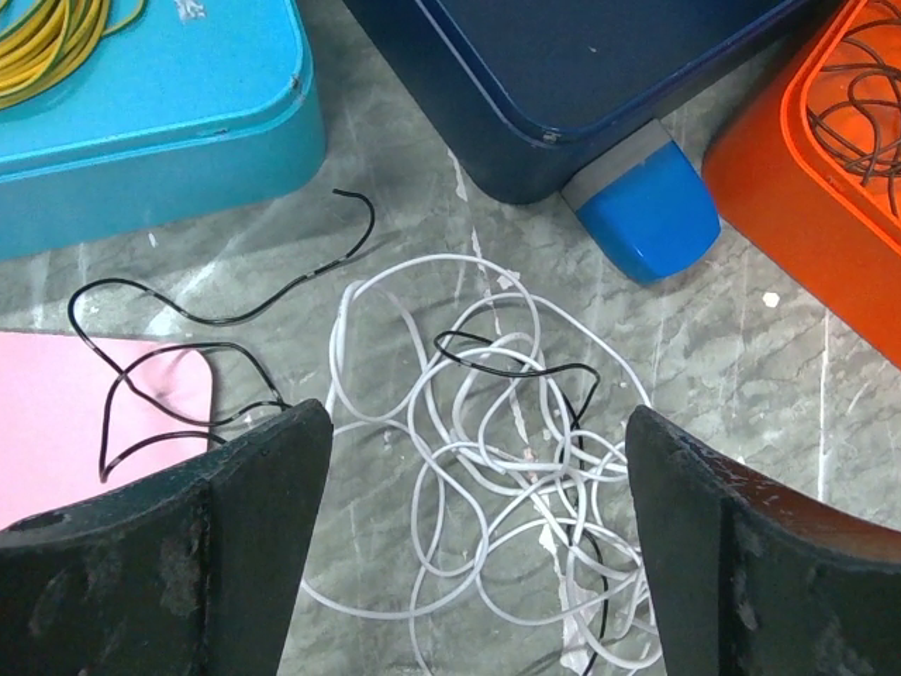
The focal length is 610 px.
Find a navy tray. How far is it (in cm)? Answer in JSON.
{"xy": [538, 76], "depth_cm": 23.8}
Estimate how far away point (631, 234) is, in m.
0.22
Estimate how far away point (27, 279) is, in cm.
19.8
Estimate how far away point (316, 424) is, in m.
0.14
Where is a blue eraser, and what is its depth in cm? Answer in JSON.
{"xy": [637, 196], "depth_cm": 22.2}
